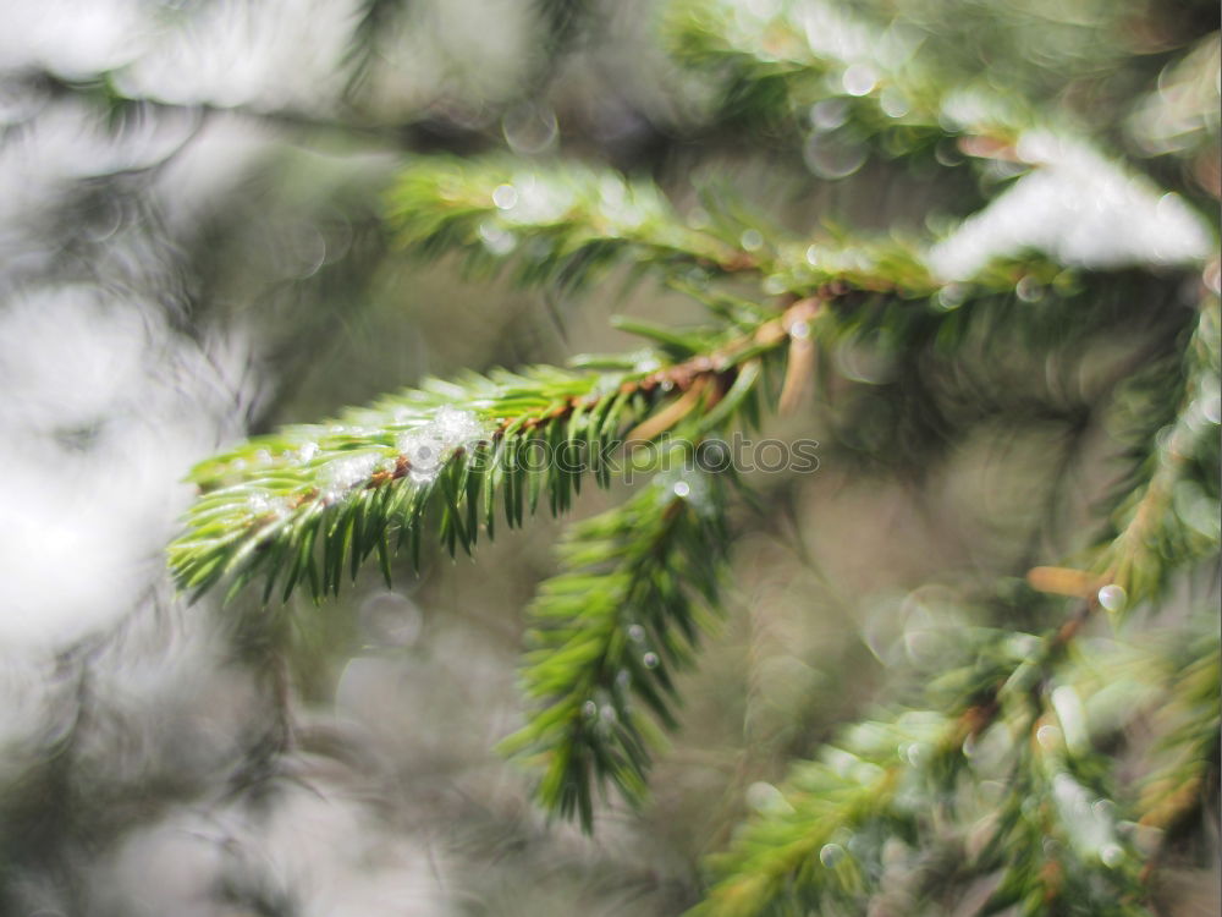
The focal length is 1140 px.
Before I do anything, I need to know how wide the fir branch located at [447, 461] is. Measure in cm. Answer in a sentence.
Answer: I'd put it at 2.6 cm.
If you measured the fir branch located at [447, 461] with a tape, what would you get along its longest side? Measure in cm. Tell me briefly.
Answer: Around 10.5 cm long.
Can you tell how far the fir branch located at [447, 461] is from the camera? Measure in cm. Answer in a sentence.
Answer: It's roughly 17.0 cm from the lens.
